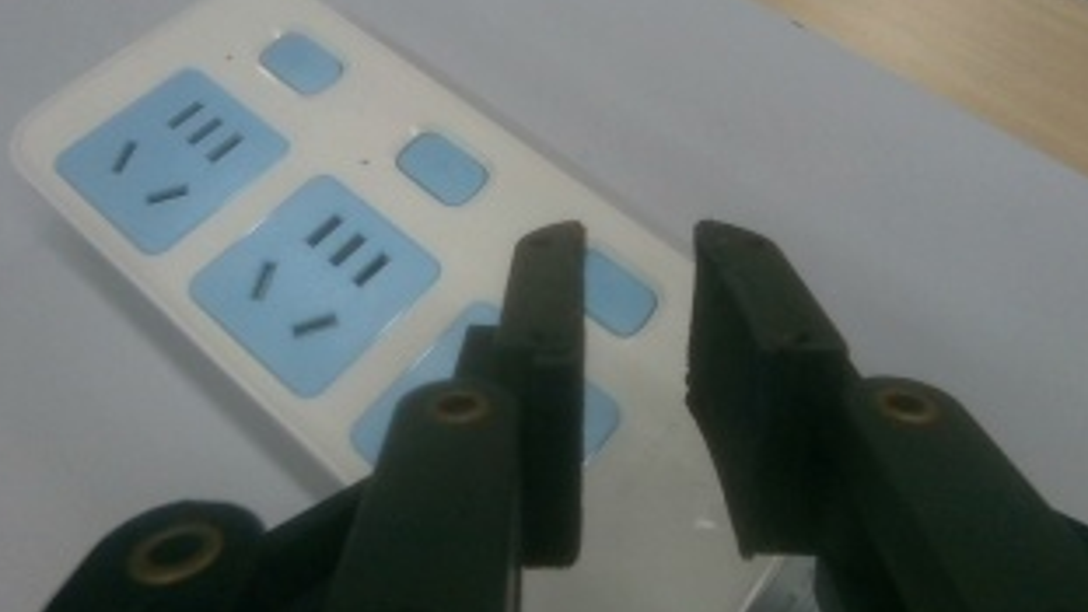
Q: In the image, to move the socket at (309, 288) to the power strip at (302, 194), is the direction down or up?
A) up
B) down
A: A
Q: Is the socket too wide for gripper fingers that max out at 0.02 m?
A) Yes
B) No
A: A
Q: For horizontal centring in the photo, must the socket travel left or right?
A) right
B) left
A: A
